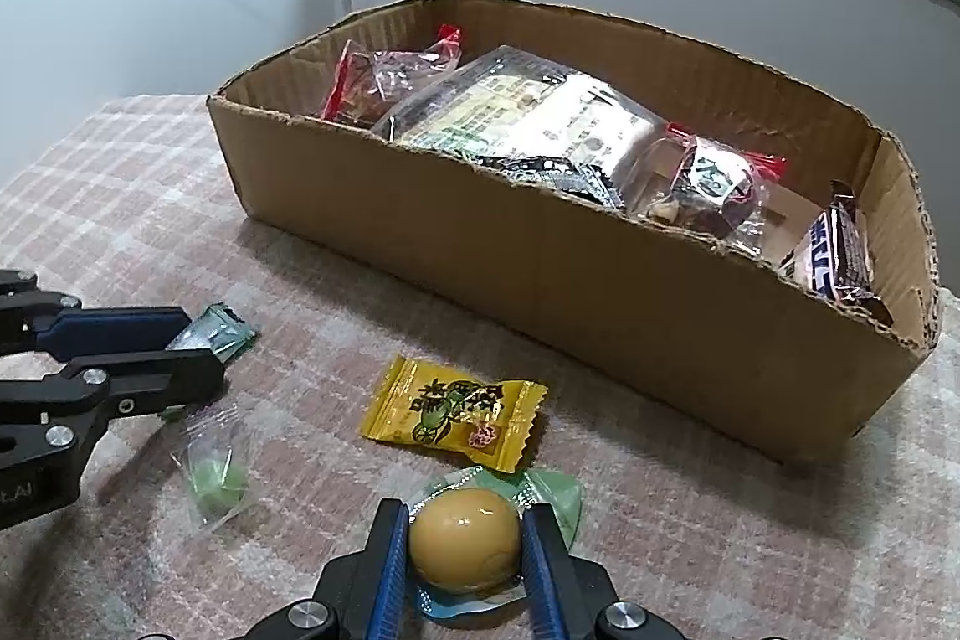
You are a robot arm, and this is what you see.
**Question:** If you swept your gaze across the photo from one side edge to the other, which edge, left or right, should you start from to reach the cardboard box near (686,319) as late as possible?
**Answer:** left

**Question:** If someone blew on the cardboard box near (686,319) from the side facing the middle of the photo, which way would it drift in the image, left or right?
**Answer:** right

